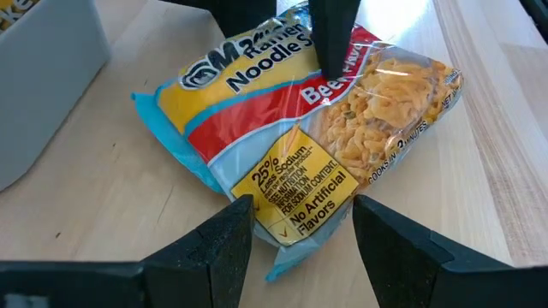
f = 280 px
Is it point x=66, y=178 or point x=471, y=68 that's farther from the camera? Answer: Point x=471, y=68.
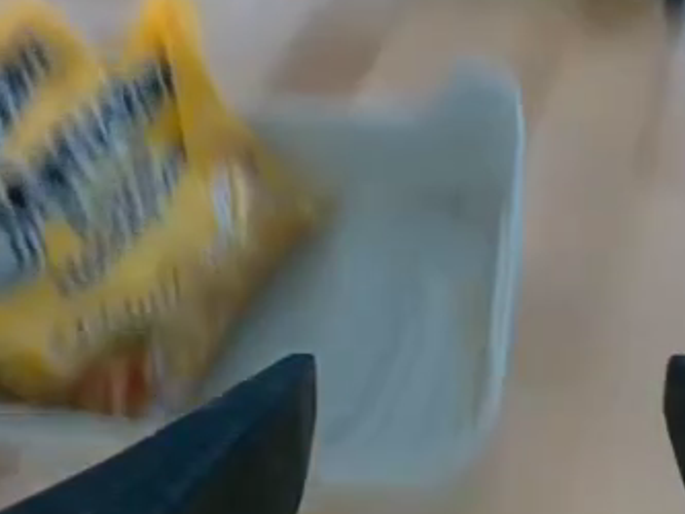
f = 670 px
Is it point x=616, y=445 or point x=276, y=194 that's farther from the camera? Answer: Point x=276, y=194.
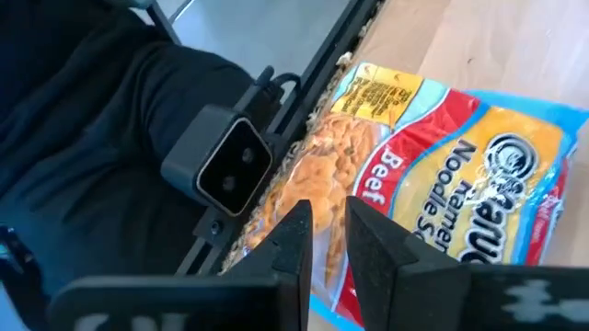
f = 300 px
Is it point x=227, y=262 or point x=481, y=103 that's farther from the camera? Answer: Point x=227, y=262.
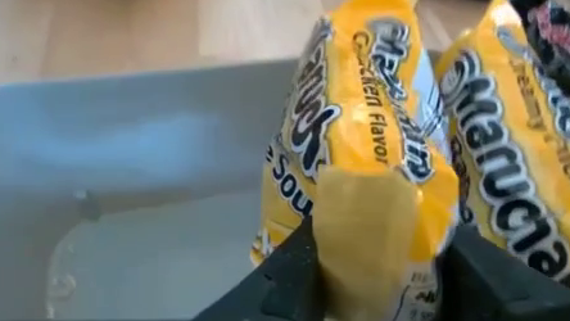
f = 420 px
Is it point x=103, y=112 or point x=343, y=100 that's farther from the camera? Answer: Point x=103, y=112.
